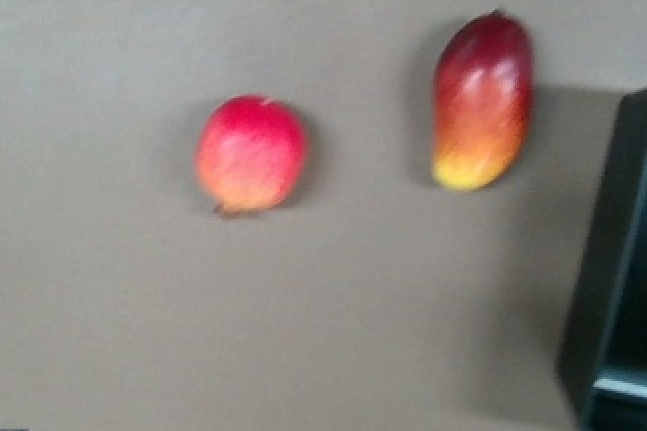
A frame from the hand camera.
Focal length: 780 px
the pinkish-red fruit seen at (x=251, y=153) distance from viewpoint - 50.9 cm
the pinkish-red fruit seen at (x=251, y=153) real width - 6.8 cm
